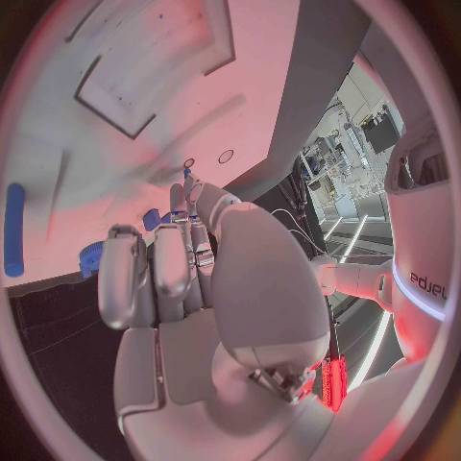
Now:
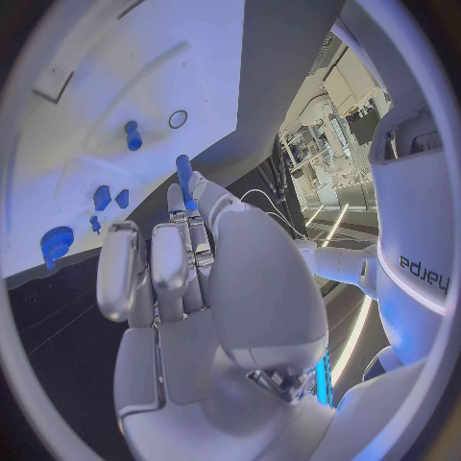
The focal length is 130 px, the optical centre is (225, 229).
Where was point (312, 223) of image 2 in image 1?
[331, 236]
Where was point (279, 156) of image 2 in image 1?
[300, 173]
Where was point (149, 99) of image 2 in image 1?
[207, 140]
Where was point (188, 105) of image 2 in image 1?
[236, 145]
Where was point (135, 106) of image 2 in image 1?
[195, 145]
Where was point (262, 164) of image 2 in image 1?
[283, 182]
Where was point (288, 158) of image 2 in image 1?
[305, 171]
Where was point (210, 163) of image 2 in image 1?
[241, 185]
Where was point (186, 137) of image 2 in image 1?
[227, 168]
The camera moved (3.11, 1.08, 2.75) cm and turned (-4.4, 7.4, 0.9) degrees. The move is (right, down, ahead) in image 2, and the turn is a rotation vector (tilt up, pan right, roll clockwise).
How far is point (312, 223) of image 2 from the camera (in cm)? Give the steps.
In image 1: (331, 236)
Lens distortion: too large to triangulate
Estimated depth ≈ 387.1 cm
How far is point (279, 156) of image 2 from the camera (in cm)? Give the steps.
In image 1: (300, 173)
Lens distortion: too large to triangulate
Estimated depth ≈ 56.0 cm
